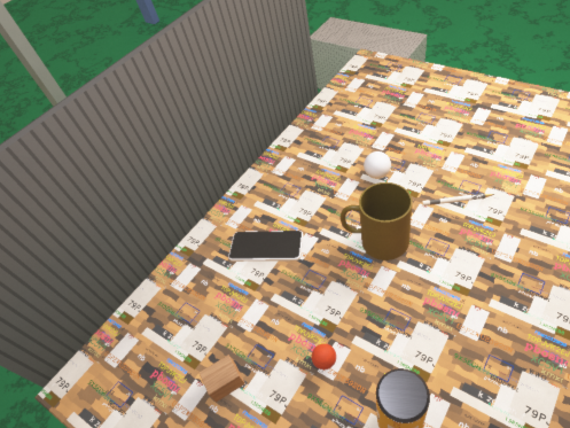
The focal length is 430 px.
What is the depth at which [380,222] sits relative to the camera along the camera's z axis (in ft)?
2.286

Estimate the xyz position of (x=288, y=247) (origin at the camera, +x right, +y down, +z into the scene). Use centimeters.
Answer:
(0.7, 6.4, 82.9)

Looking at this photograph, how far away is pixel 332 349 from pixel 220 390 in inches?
7.11

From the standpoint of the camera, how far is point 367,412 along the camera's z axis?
2.026 feet

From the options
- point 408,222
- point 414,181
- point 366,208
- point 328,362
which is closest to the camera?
point 328,362

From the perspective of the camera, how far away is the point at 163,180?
1056 millimetres

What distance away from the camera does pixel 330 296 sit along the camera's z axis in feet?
2.468

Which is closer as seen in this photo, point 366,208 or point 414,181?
point 366,208

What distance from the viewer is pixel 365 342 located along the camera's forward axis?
2.252 feet

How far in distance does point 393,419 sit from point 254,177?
61.9 centimetres

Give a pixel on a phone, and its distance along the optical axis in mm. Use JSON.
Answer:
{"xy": [266, 246], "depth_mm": 840}

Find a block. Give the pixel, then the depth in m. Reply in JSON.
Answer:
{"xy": [221, 379], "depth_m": 0.654}

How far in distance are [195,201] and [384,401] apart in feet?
2.622

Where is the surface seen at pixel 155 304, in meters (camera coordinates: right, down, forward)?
(-0.240, 0.169, 0.811)

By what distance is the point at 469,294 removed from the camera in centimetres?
70.5

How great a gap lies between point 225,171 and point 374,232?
2.028 ft

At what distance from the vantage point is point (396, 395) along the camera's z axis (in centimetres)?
51.1

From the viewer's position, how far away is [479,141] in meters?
0.928

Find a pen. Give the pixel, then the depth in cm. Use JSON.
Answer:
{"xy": [455, 199], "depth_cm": 82.7}

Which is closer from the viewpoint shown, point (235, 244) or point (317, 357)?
point (317, 357)
